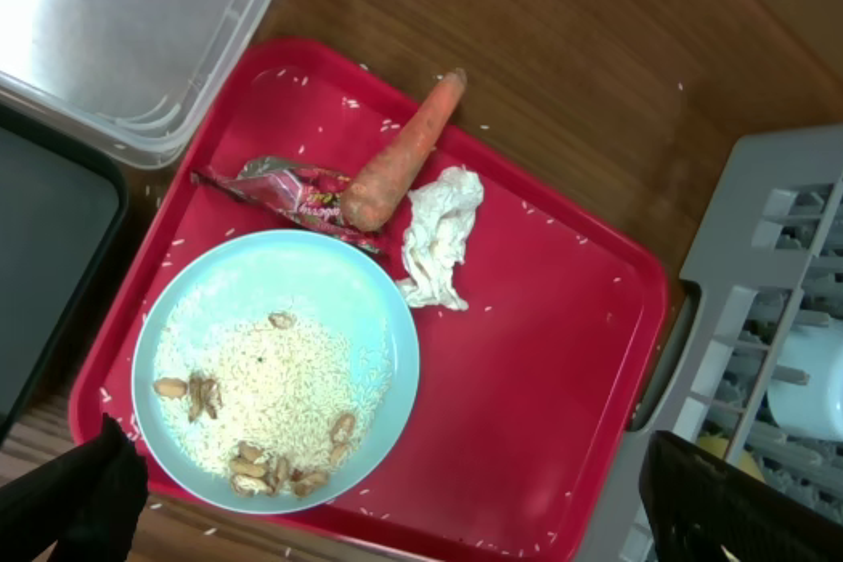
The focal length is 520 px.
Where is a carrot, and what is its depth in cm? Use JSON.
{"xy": [379, 187], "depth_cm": 33.7}
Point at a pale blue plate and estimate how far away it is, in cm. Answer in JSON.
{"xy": [268, 267], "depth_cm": 34.1}
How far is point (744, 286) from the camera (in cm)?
42.2
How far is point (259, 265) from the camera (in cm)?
33.9
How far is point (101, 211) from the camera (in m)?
0.311
